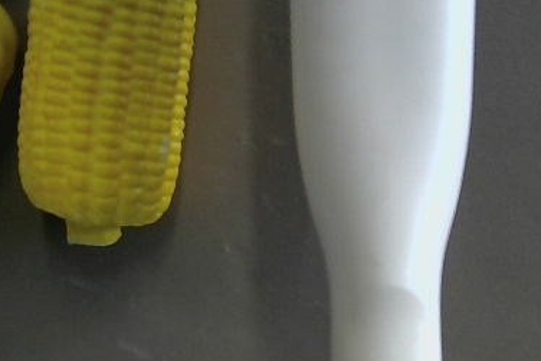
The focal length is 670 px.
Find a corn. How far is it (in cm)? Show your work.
Position in the image: (110, 59)
Edges: (25, 54), (190, 70)
Size in the image = sqrt((190 - 25)**2 + (70 - 54)**2) = 166 px
Physical size ~ 5.2 cm
Depth = focal length * physical size / size in the image = 670 * 5.2 / 166 = 21.0 cm
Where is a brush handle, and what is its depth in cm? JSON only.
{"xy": [382, 101], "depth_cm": 12.7}
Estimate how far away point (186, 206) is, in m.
0.247
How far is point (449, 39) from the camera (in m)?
0.132
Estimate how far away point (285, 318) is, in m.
0.247
